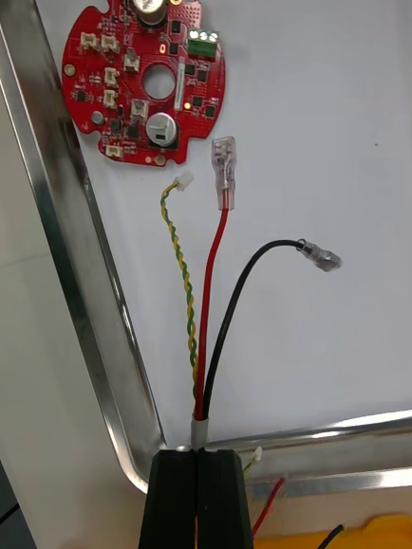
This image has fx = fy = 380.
Say how far the round red circuit board at 149,71 is from the surface at 100,334. Give it in inches. A rough figure will do. Reply in plain English.
The Euclidean distance from the round red circuit board at 149,71 to the surface at 100,334 measures 6 inches.

Please tell me whether the surface at 84,423 or the round red circuit board at 149,71 is farther from the camera. Reply in plain English.
Between the surface at 84,423 and the round red circuit board at 149,71, the one lying at greater depth is the surface at 84,423.

The surface at 28,115 is it farther from camera than the surface at 350,412? Return a boolean.
False

In this photo, does the metal tray at 64,213 lie less than 3 inches from the point the shot was taken from? Return a boolean.
False

I want to know how far the surface at 214,13 is from the camera. Give it in inches. A rough figure will do. Reply in plain English.
The distance from the camera to the surface at 214,13 is 8 inches.

Please tell me the depth of the surface at 100,334 as seen from the camera. Give it in inches. A rough figure will do. Reply in plain English.
Looking through the camera, the surface at 100,334 is about 9 inches away.

What is the distance between the camera and the surface at 337,341 in inches? A rough figure will do. Reply in plain English.
The range from the camera to the surface at 337,341 is 9 inches.

How far back from the lens is the surface at 248,57 in inches? A rough figure will do. Reply in plain English.
In this image, the depth of the surface at 248,57 is roughly 8 inches.

